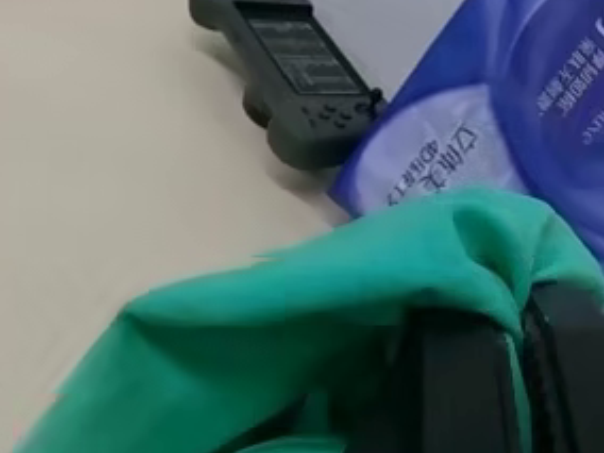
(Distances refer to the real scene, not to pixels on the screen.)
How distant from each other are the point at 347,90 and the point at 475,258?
1.716 feet

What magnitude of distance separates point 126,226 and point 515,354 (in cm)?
43.3

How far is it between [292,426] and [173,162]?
475 mm

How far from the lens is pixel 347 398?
95 millimetres

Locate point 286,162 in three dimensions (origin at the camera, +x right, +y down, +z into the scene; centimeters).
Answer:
(-0.8, -4.1, 55.7)

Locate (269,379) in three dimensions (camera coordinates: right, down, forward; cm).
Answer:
(-0.3, 1.7, 9.5)

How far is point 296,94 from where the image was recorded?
1.861 feet

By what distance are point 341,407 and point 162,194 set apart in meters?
0.445

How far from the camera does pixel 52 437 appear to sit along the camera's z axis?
10.5cm

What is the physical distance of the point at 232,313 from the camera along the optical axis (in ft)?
0.294

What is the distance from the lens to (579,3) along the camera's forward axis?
464mm

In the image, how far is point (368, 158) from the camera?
20.47 inches

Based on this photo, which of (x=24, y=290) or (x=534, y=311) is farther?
(x=24, y=290)

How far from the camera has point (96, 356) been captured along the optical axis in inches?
4.02

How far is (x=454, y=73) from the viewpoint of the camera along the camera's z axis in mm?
496

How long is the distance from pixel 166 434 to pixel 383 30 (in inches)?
23.77

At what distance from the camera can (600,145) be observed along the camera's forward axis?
1.498 ft

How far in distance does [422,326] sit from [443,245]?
0.010 metres

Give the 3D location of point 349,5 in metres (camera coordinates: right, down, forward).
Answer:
(0.040, -0.178, 0.681)
